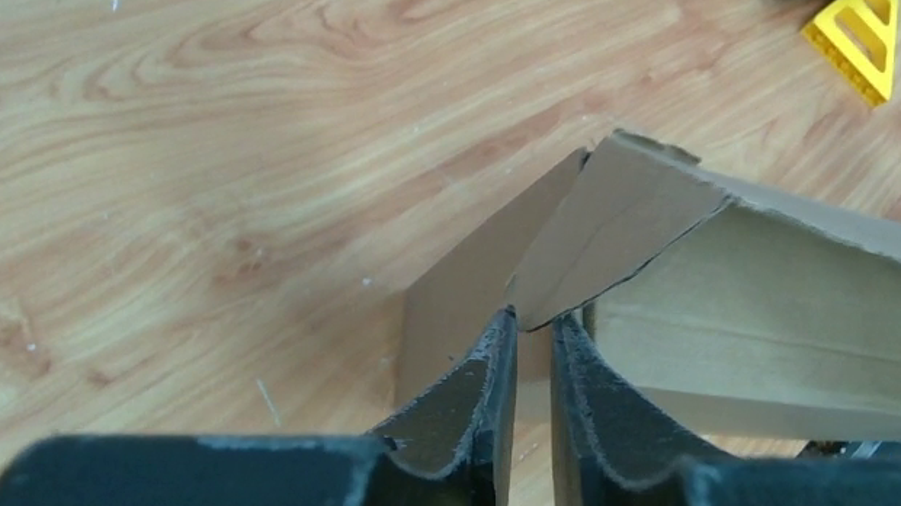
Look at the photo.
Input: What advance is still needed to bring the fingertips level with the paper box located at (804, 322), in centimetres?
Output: about 3.1 centimetres
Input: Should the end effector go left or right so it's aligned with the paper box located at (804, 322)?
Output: right
